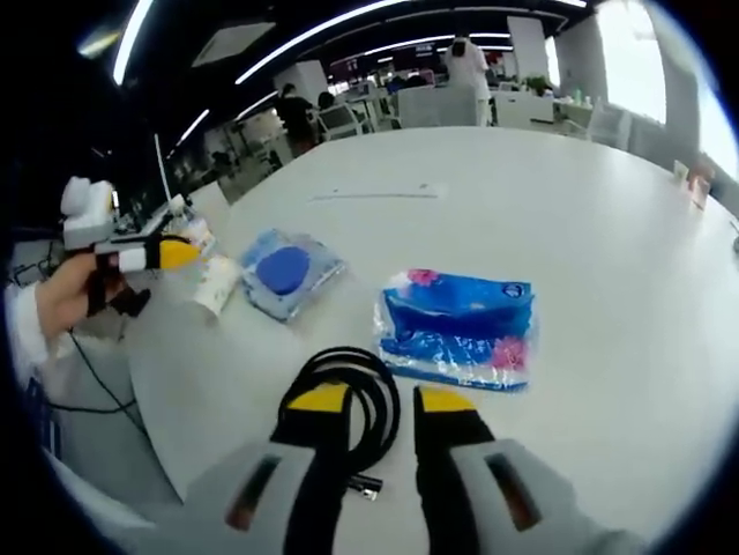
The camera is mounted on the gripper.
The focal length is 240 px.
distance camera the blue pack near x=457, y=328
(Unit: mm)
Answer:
192
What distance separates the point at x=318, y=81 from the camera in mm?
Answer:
4040
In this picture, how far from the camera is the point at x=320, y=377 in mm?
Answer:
200
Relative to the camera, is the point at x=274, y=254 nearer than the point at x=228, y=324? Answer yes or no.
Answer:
no
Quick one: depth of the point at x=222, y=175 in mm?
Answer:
4293
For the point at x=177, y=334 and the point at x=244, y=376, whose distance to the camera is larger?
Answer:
point at x=177, y=334
